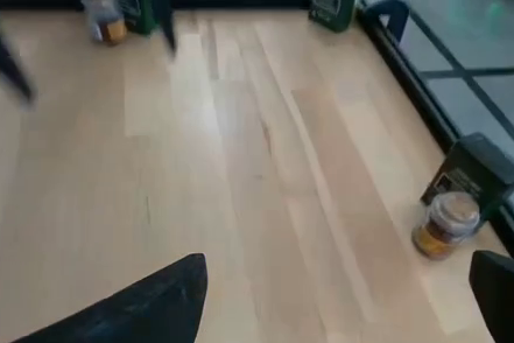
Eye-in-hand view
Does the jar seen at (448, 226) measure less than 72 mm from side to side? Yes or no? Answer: Yes.
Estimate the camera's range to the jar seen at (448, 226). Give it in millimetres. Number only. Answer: 306
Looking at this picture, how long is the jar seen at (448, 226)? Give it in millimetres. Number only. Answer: 63
